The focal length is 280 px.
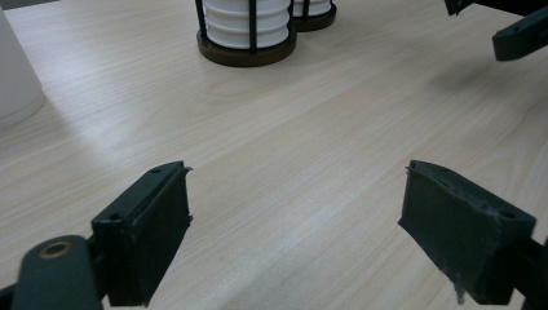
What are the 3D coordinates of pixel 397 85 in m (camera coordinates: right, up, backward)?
(0.114, 0.065, -0.260)

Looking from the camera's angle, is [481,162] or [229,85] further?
[229,85]

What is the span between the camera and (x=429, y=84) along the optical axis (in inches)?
10.29

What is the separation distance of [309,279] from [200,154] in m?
0.109

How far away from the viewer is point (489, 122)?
0.740ft

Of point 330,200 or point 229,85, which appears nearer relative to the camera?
point 330,200

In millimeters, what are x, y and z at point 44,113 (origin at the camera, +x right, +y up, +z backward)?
(-185, 34, -224)

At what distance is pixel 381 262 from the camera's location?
14.4cm

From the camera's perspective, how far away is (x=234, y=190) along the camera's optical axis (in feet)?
0.574

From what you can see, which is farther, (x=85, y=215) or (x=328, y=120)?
(x=328, y=120)

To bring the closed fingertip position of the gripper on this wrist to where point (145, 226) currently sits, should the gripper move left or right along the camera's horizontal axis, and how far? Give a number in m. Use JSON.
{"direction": "left", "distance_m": 0.041}

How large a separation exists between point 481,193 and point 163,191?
0.084 meters

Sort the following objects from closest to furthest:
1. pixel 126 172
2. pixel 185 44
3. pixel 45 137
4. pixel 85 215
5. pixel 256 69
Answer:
1. pixel 85 215
2. pixel 126 172
3. pixel 45 137
4. pixel 256 69
5. pixel 185 44

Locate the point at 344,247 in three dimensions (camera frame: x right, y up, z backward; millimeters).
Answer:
(38, -49, -150)

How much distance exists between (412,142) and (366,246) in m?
0.097

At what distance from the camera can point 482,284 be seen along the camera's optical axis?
0.215ft

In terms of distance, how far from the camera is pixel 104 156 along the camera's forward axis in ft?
0.632

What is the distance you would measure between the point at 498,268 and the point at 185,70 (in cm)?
27.1

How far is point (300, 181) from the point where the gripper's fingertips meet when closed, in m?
0.068

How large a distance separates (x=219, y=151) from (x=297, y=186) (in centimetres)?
6.1

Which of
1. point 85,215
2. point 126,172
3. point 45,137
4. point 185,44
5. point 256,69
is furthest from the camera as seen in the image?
point 185,44

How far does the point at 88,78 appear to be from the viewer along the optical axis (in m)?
0.260

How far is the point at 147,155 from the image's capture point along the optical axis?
194 mm

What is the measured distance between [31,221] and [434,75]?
1.104ft

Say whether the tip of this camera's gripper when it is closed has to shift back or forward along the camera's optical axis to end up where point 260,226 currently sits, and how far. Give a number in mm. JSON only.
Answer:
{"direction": "forward", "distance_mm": 44}

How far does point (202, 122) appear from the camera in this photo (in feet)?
0.719

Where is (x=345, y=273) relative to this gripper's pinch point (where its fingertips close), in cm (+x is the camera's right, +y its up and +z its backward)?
(2.6, -5.2, -2.7)
